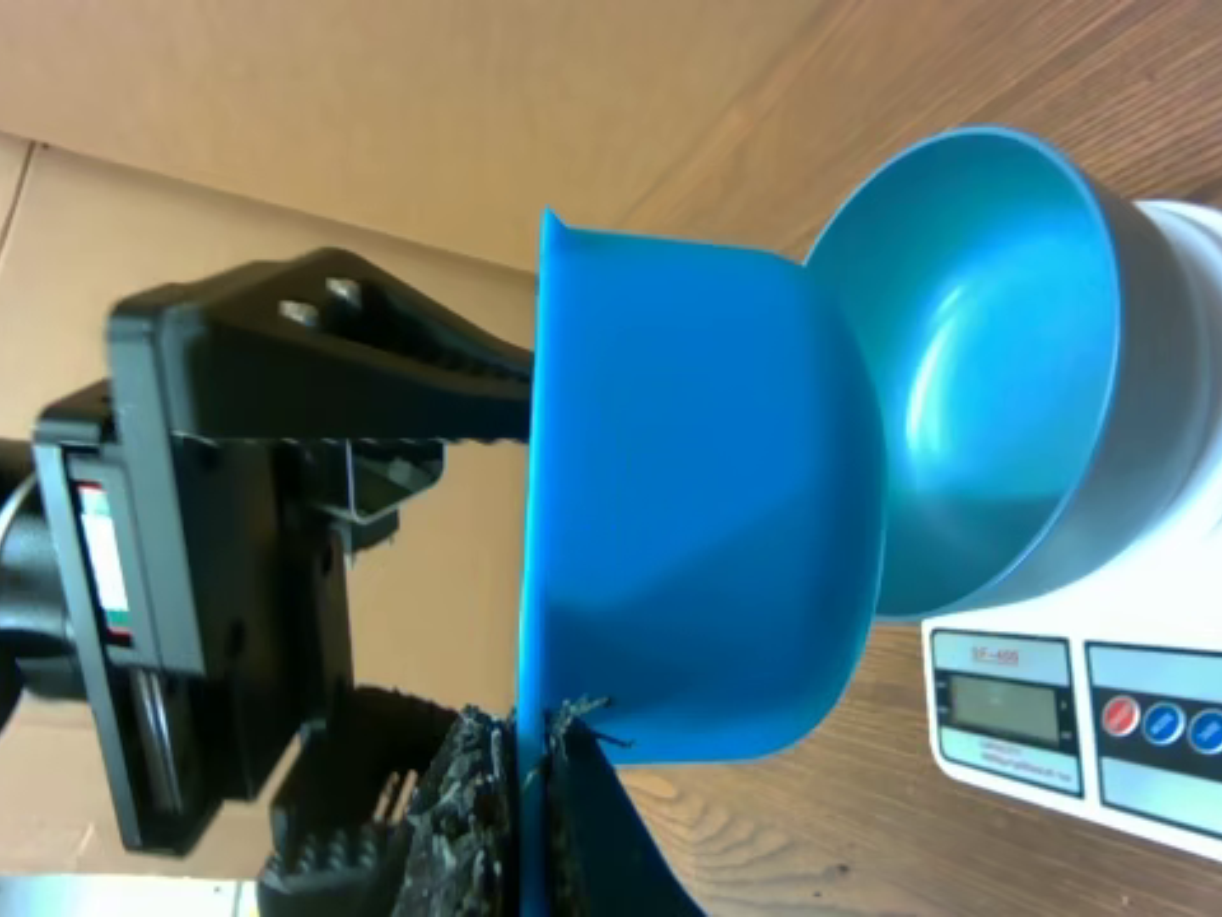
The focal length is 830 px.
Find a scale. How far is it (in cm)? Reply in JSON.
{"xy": [1146, 709], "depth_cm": 26.5}
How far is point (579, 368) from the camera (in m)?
0.095
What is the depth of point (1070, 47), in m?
0.356
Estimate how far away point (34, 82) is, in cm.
68.9
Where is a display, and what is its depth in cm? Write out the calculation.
Pixel: (1011, 709)
Edges: (950, 695), (1057, 717)
Span in the image = sqrt((1057 - 950)^2 + (717 - 695)^2) = 109 px
Physical span ≈ 4.4 cm
Depth = focal length * physical span / span in the image = 830 * 4.4 / 109 = 33.5 cm
